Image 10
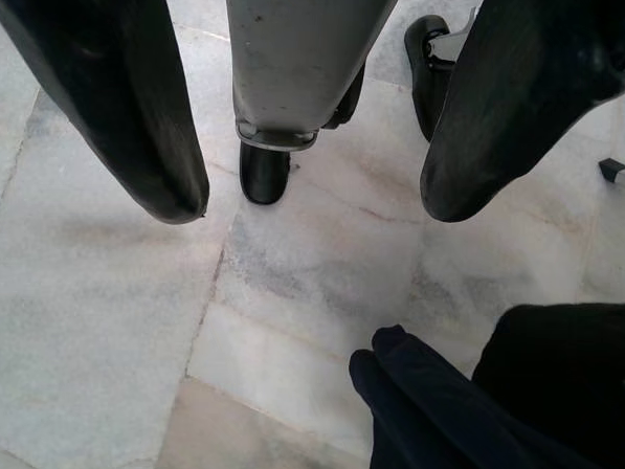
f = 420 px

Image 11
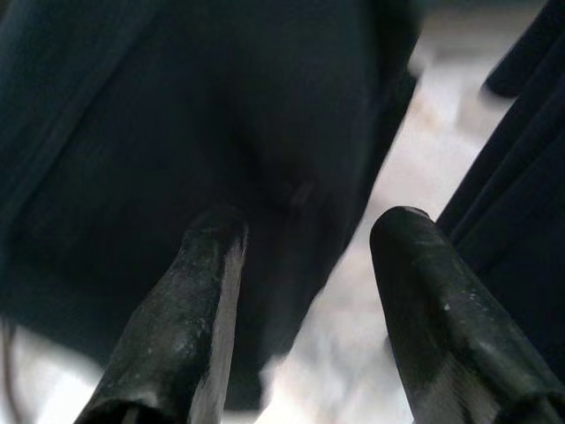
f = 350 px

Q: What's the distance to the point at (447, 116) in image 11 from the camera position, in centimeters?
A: It's 87.9 cm away.
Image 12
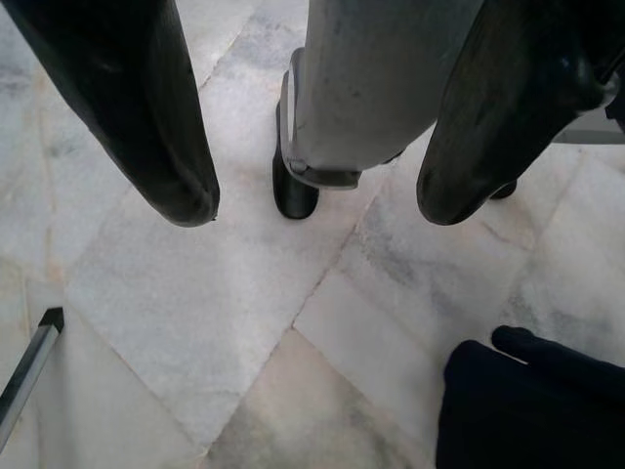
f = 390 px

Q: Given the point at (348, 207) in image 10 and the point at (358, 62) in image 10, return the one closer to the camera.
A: The point at (358, 62) in image 10 is the nearer one.
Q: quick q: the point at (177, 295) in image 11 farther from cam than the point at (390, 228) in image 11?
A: no
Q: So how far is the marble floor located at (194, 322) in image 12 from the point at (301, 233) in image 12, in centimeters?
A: Roughly 20.5 cm.
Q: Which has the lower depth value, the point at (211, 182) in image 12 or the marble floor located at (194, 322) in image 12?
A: That's the point at (211, 182) in image 12.
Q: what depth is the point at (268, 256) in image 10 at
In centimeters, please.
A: I'd say 59.7 cm.
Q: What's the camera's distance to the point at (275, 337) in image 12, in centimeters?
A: 57.9 cm, roughly.
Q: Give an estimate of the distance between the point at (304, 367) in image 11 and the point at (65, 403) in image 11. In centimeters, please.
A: Roughly 45.7 cm.
